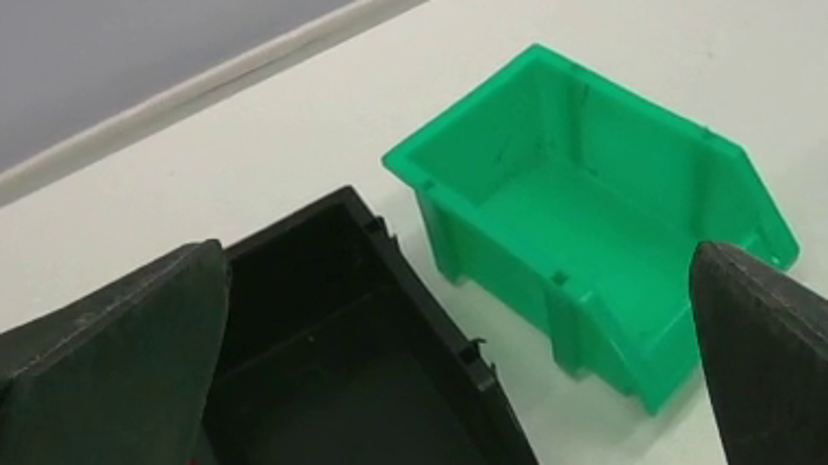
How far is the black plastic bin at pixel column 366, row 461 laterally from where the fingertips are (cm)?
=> Roughly 5.4 cm to the left for the black plastic bin at pixel column 366, row 461.
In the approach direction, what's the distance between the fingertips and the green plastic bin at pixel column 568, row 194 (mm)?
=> Estimated 224 mm.
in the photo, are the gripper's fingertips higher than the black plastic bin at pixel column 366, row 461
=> Yes.
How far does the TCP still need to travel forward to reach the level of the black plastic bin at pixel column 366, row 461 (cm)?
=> Around 6.4 cm forward.
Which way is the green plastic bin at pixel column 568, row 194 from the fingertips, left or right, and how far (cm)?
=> Close to 5.3 cm to the right.
